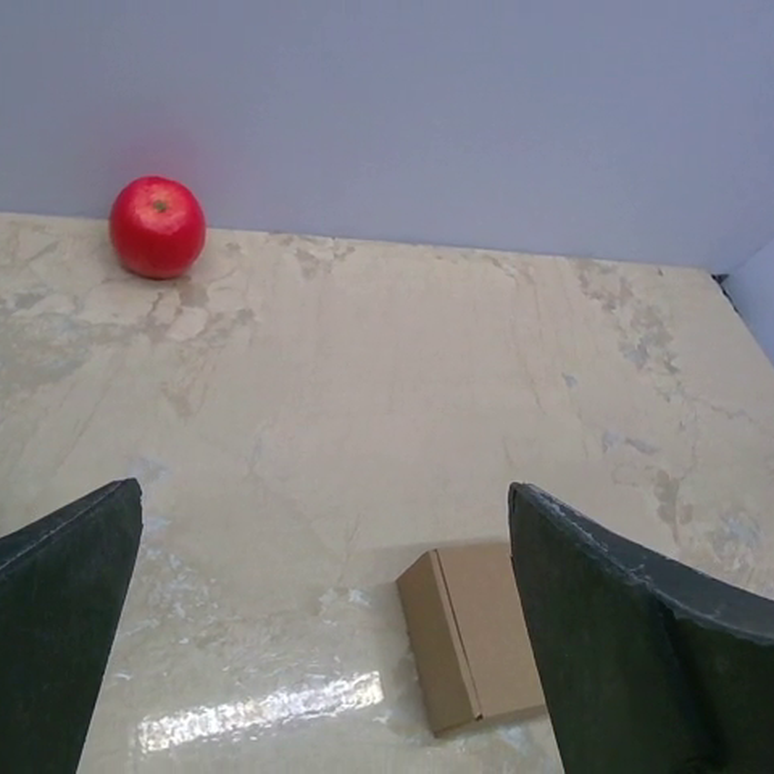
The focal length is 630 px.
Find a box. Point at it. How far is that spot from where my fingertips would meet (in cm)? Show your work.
Where the fingertips would meet: pixel (322, 496), depth: about 14.8 cm
Box: pixel (460, 595), depth: about 39.0 cm
Ahead = object depth - fingertip depth = 39.0 - 14.8 = 24.2 cm
Right of the fingertips: about 7.2 cm
Down from the fingertips: about 10.2 cm
Straight-line distance = sqrt(ahead^2 + right^2 + down^2) = sqrt(24.2^2 + 7.2^2 + 10.2^2) = 27.2 cm
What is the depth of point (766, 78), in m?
0.586
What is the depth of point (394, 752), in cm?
38.5
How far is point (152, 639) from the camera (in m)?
0.375
